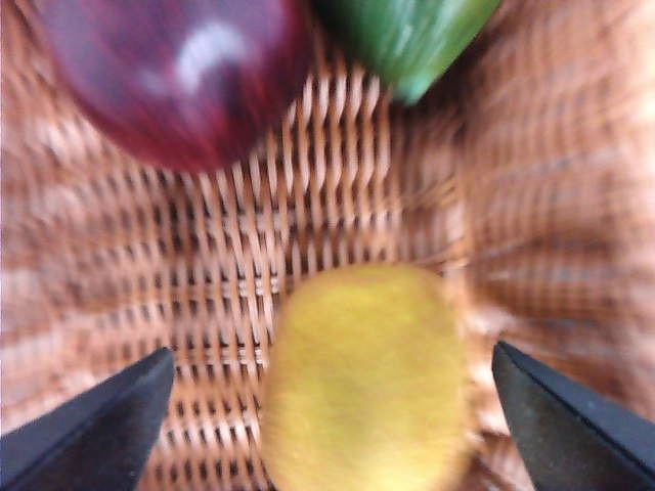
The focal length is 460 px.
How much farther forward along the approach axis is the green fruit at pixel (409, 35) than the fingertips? approximately 0.5 inches
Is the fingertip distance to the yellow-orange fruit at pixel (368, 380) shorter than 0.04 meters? yes
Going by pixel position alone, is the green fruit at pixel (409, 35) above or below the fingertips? above
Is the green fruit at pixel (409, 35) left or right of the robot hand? right
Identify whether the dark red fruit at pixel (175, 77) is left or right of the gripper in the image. left
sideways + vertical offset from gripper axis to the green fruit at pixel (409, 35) right by 0.6 inches; up by 3.1 inches
